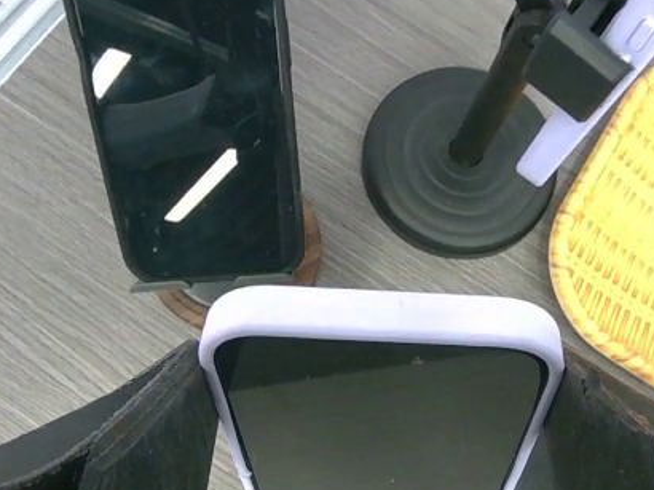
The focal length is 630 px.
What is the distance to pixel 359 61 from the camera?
0.377 metres

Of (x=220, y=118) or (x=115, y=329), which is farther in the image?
(x=115, y=329)

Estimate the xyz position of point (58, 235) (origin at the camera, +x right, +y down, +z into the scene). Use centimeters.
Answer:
(-14.2, -0.5, 35.1)

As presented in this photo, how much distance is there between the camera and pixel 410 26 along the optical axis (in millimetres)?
383

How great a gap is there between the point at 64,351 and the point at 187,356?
23.0cm

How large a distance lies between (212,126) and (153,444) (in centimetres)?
16.5

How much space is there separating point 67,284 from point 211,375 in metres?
0.243

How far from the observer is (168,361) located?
0.428 ft

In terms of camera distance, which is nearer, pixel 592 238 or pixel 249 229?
pixel 249 229

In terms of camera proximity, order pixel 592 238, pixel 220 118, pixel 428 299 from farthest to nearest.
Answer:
pixel 592 238, pixel 220 118, pixel 428 299

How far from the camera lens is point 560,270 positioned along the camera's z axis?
1.049ft

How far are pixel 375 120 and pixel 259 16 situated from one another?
0.438ft

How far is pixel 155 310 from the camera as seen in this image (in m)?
0.340

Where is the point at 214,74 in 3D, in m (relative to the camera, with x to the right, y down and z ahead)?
(-0.040, -0.062, 0.238)

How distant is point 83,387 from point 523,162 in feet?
0.810

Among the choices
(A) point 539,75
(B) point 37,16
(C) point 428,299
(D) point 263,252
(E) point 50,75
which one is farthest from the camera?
(B) point 37,16

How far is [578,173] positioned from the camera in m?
0.359

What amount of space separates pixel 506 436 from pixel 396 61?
0.934 feet

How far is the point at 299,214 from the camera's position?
26.0cm

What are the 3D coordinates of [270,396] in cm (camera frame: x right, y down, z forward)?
(-1.2, 3.2, 13.4)

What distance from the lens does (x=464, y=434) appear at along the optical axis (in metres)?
0.138

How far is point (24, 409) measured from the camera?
328mm

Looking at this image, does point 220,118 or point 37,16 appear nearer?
point 220,118
